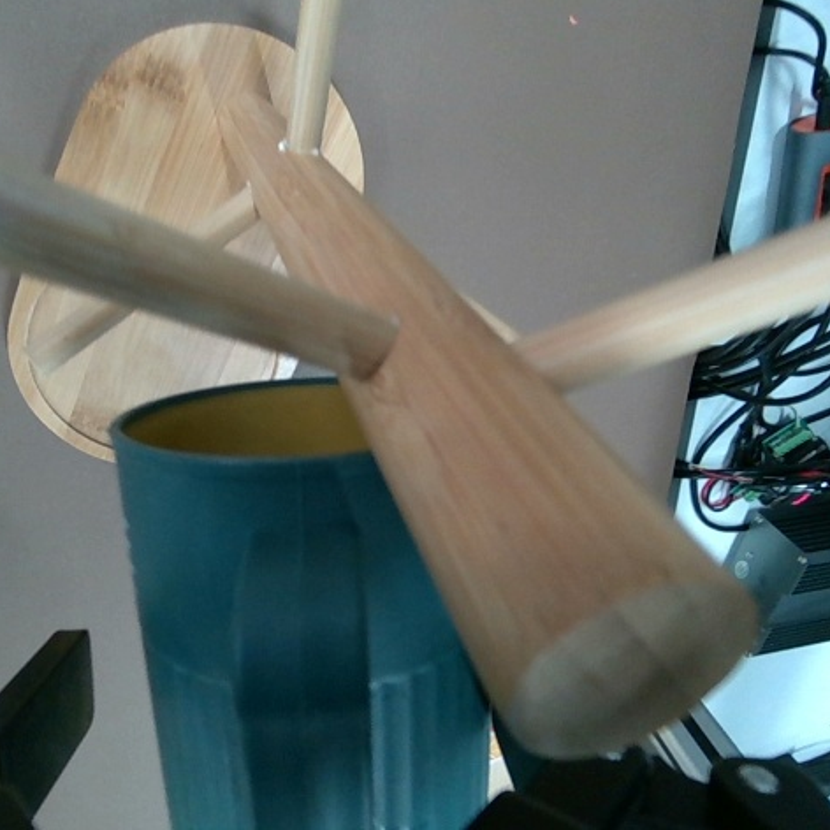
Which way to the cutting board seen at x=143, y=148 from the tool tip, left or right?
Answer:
left
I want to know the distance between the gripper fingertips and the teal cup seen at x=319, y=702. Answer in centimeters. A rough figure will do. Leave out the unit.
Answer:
7
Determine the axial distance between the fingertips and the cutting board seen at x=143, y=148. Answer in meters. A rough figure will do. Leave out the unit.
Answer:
0.13
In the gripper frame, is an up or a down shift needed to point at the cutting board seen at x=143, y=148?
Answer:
up
